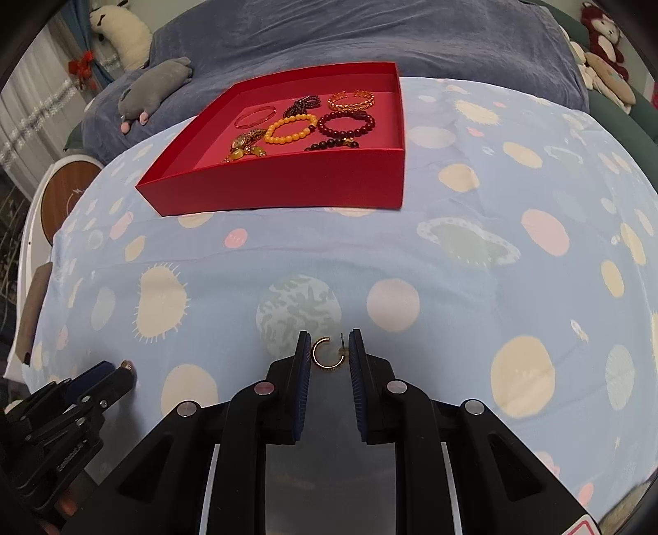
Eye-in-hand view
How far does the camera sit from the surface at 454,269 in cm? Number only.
14.1

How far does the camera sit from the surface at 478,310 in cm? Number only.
12.7

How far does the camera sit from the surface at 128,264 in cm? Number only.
20.1

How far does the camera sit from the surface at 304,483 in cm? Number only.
9.9

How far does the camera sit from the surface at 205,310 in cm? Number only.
16.0

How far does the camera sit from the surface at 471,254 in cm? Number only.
14.3

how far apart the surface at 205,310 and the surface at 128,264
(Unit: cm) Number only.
13.2

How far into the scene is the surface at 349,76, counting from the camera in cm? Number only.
26.7

